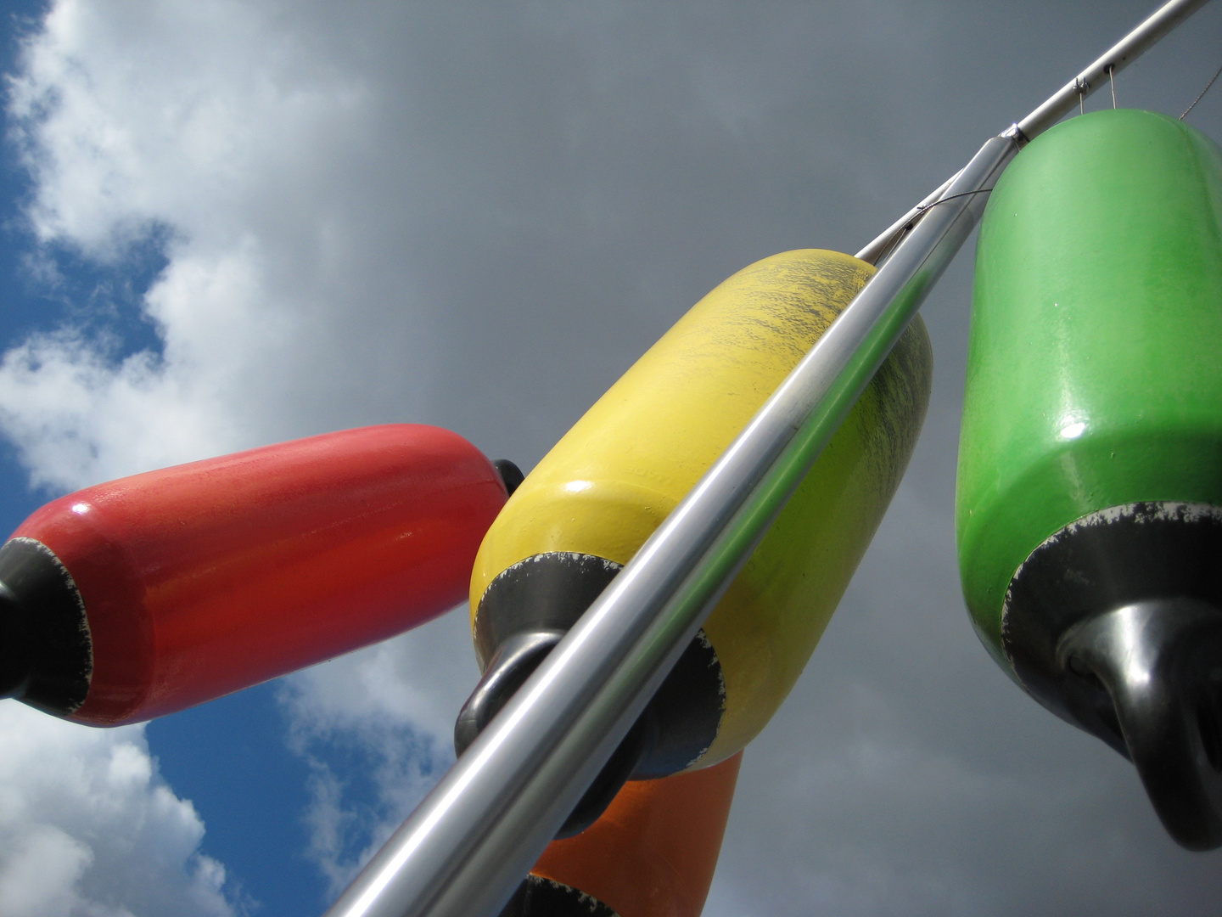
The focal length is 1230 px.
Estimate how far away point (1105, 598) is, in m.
0.739
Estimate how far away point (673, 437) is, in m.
0.911
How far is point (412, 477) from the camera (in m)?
1.242
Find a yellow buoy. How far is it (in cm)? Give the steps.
Position in the image: (661, 469)
Edge pixels: (466, 744), (871, 269)
Size in the image = √((871 − 466)² + (744 − 269)²) = 624 px
Actual size ≈ 46.0 cm
Distance = focal length × actual size ÷ size in the image = 1230 × 46.0 ÷ 624 = 90.7 cm
